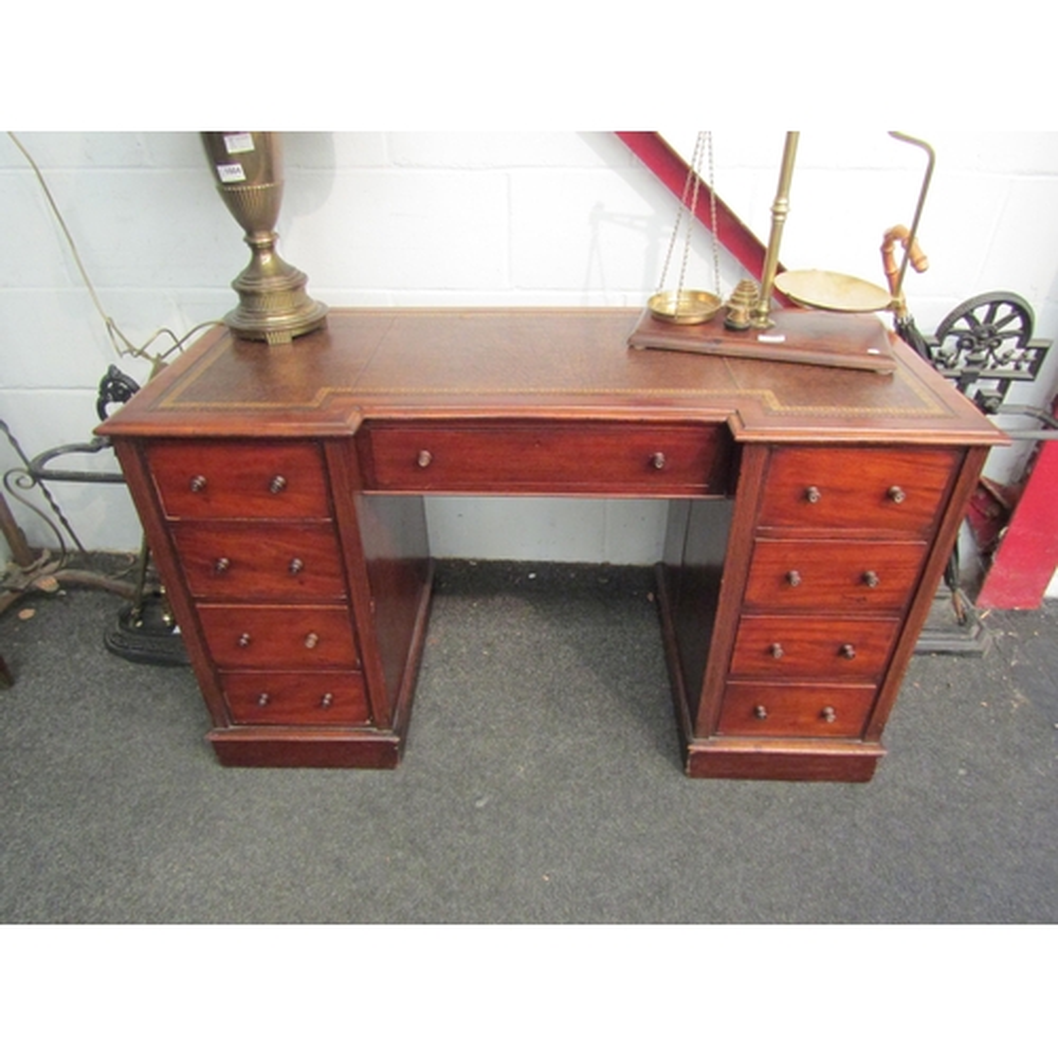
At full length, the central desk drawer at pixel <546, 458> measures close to 1.7 ft.
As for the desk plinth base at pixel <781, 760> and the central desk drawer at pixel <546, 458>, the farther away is the desk plinth base.
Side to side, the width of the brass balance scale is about 1.5 ft.
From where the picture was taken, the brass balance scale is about 4.8 ft away.
